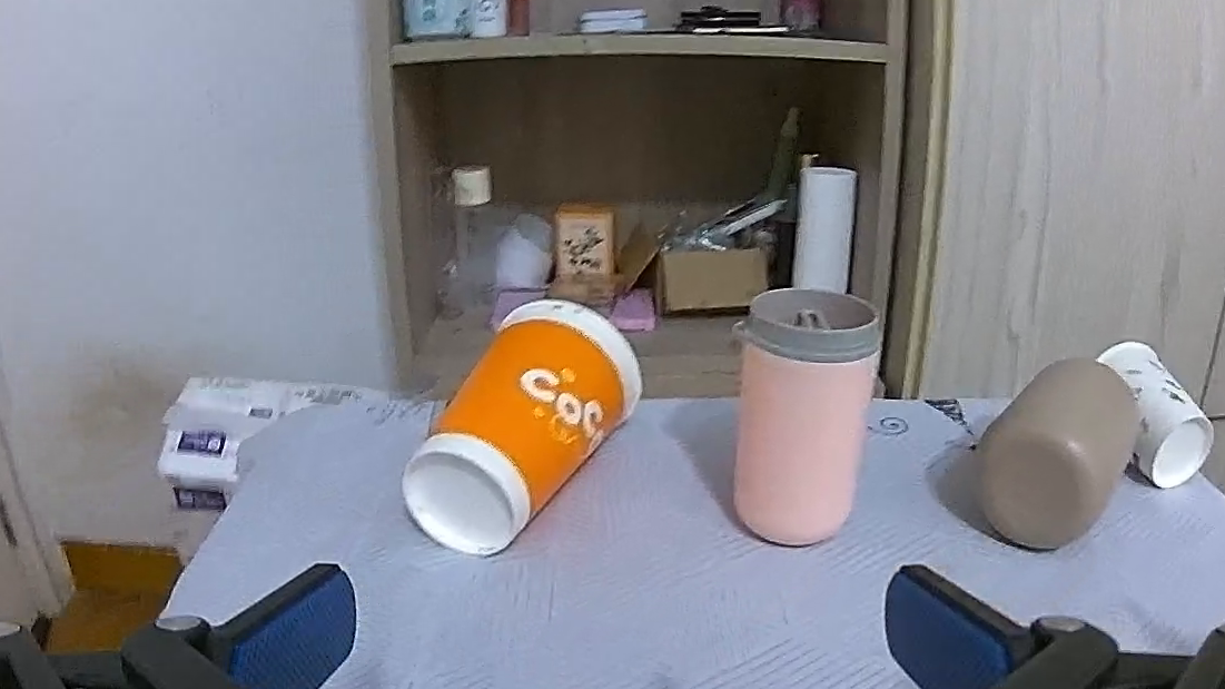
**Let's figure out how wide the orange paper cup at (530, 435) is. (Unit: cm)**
Just about 7.2cm.

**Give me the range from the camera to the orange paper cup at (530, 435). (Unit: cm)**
Close to 38.8cm.

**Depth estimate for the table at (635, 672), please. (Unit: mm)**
It's roughly 319mm from the lens.

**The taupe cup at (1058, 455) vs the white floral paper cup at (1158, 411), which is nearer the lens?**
the taupe cup

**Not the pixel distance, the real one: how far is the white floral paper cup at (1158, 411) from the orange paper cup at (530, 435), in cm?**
Roughly 37.0cm.

